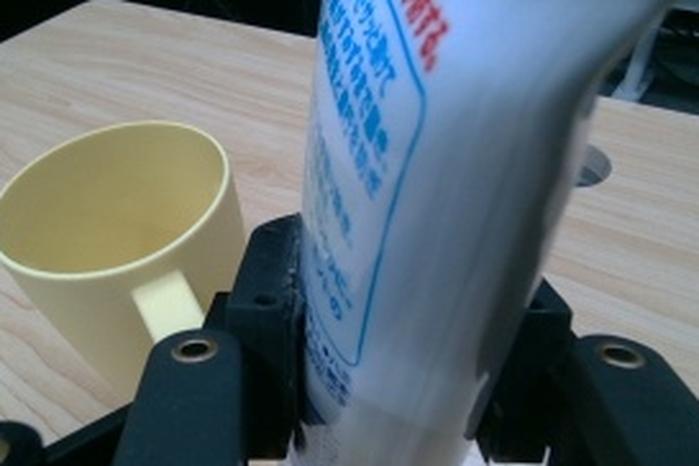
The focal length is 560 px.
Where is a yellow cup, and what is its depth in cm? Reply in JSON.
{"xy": [113, 221], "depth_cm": 24.4}
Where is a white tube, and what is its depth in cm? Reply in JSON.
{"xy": [480, 26], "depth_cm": 4.7}
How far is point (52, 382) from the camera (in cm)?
26.3
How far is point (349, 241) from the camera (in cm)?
6.4
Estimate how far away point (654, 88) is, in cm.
156.6
